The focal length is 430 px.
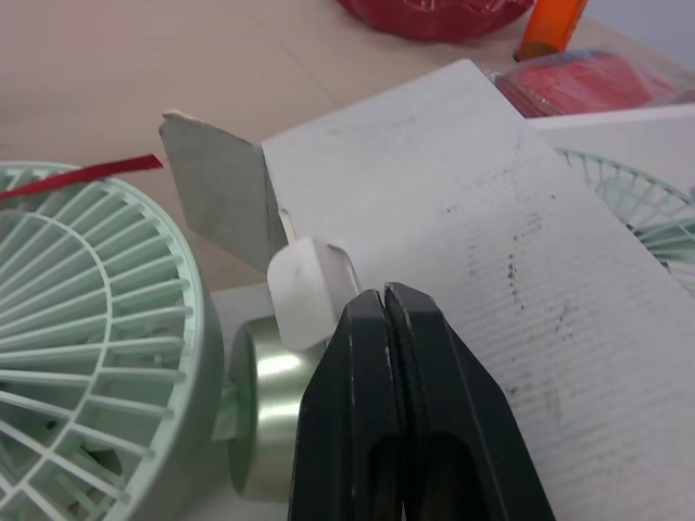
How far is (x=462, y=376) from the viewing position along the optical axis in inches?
2.42

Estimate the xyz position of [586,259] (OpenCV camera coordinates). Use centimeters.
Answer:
(6.2, -0.1, 11.0)

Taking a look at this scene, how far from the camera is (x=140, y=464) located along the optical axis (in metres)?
0.08

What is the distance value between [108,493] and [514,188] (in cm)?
12.6

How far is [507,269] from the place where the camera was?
0.368ft

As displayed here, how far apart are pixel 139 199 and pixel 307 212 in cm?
4.9

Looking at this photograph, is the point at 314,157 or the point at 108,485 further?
the point at 314,157

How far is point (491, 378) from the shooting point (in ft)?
0.21

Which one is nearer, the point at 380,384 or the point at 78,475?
the point at 380,384

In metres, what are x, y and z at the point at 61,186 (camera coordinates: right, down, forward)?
(-0.083, -0.022, 0.121)

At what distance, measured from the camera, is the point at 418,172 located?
13.7 cm

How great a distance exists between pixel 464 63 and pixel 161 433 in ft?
0.53

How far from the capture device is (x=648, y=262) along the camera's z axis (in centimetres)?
10.8

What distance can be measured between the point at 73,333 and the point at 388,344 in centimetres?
8.2

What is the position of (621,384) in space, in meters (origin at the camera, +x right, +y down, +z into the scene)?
(0.060, 0.027, 0.093)

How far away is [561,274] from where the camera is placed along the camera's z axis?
0.11 m

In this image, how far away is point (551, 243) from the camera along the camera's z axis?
115 mm

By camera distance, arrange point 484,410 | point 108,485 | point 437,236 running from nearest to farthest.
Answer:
point 484,410
point 108,485
point 437,236

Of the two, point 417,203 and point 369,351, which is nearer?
point 369,351

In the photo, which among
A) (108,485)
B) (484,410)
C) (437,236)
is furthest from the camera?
(437,236)

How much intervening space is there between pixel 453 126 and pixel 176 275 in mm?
102

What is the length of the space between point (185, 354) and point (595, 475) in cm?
9.0

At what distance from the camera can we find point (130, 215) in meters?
0.12
